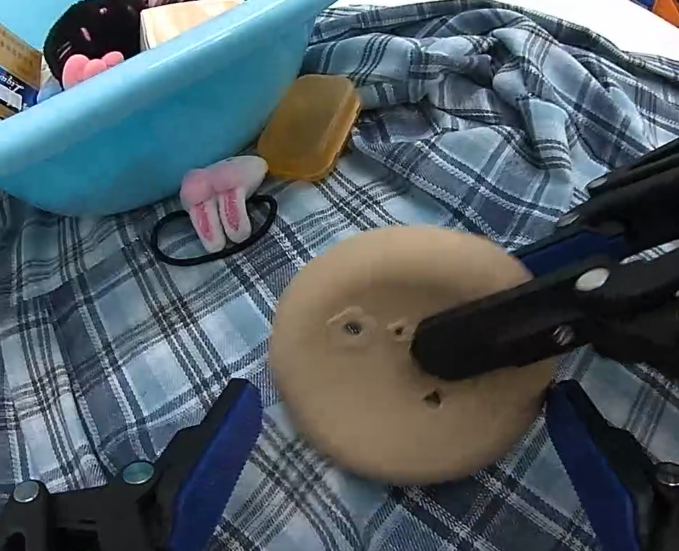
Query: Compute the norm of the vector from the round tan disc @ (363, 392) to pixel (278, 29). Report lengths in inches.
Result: 4.5 inches
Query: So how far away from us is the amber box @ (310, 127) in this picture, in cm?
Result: 21.2 centimetres
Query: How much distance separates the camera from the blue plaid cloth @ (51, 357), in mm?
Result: 171 millimetres
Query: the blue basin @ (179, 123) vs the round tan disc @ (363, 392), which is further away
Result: the blue basin
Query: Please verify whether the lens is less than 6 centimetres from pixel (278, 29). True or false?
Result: false
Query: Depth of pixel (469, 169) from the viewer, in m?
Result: 0.207 metres
